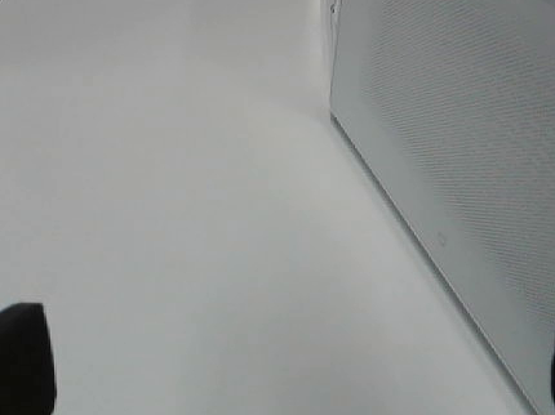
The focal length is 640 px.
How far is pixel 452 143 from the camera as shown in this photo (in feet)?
1.214

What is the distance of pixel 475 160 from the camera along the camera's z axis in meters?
0.352

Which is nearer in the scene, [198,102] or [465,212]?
[465,212]

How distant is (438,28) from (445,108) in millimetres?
46

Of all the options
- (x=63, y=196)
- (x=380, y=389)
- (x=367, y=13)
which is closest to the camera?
(x=380, y=389)

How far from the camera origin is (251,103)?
545mm

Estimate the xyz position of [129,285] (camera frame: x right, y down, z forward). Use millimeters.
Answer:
(-97, 51, 426)

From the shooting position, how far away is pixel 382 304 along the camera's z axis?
41.6 cm

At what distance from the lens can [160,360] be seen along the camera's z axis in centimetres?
39.1

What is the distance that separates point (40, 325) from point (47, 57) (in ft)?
1.701

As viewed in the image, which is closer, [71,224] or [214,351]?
[214,351]

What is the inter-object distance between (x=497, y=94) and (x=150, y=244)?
0.828ft

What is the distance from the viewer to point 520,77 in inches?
11.72

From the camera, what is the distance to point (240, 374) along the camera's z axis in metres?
0.385

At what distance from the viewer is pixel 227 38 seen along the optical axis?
60.6 cm

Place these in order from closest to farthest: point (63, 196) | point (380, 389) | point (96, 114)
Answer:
point (380, 389)
point (63, 196)
point (96, 114)

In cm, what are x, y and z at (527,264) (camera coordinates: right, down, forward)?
(13.3, 3.0, 33.6)

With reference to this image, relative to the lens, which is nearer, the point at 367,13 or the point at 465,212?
the point at 465,212

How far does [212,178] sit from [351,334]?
0.165 metres

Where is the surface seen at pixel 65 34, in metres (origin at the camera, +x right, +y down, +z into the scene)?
(-0.200, -0.164, 0.608)

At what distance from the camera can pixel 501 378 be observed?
38.2cm

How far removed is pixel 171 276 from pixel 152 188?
0.082 metres

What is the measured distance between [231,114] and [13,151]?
6.77 inches
